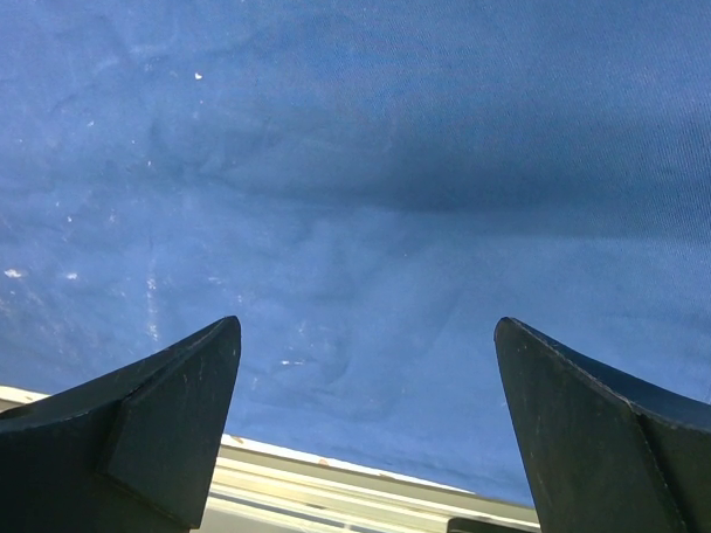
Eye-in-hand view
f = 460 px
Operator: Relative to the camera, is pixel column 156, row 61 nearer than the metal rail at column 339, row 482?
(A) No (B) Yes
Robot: B
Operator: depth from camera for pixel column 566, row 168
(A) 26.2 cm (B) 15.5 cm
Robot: B
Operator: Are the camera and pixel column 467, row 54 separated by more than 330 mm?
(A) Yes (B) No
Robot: B
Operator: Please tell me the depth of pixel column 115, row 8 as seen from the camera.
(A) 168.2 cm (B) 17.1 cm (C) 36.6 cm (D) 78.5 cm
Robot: B
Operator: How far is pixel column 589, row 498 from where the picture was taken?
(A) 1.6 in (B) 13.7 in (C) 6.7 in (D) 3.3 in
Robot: D
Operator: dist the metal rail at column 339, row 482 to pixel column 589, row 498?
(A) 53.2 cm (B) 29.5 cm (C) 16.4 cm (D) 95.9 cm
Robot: B
